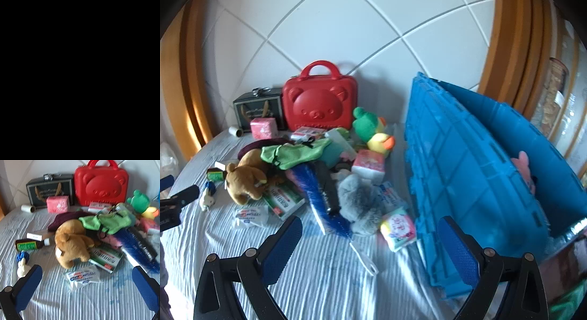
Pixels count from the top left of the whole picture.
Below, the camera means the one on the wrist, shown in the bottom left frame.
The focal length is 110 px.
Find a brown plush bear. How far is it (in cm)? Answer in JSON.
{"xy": [72, 242], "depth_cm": 29.4}
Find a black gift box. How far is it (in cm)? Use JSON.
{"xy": [51, 190], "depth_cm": 54.4}
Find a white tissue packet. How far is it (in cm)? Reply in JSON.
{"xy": [83, 275], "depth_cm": 30.7}
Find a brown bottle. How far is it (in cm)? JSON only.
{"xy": [31, 244], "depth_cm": 38.6}
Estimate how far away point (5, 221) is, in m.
0.583
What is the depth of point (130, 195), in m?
0.736
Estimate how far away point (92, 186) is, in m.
0.506
